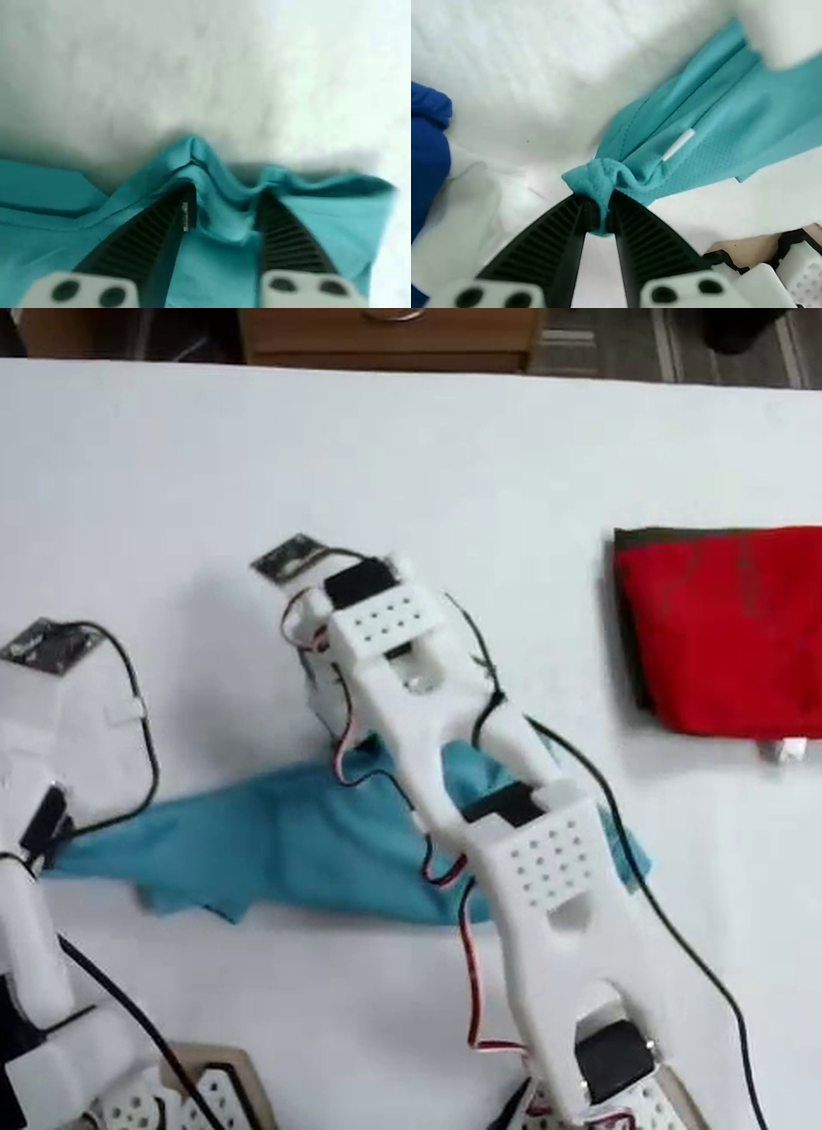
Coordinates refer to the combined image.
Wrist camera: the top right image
**I want to know how far the crumpled teal fabric shirt @ <719, 128> is from the camera. In centimetres, please. Reply in plain English.**
The estimated depth of the crumpled teal fabric shirt @ <719, 128> from the camera is 14.2 cm.

**Need depth of the point at <646, 294> from the camera. In centimetres, please. Reply in plain English.**
Seen from the camera, the point at <646, 294> lies at a depth of 7.3 cm.

**What's the depth to the point at <473, 109> (centimetres)? Reply in plain English.**
The point at <473, 109> is at a depth of 14.4 cm.

**What's the straight distance from the crumpled teal fabric shirt @ <719, 128> over to the point at <629, 237> (centimetres)? Reply in plain English.**
Taking depth into account, the crumpled teal fabric shirt @ <719, 128> and the point at <629, 237> are 7.5 cm apart.

**Can you tell how far the point at <664, 157> is from the camera (centimetres)? Reply in plain English.**
In camera coordinates, the point at <664, 157> has a depth of 14.0 cm.

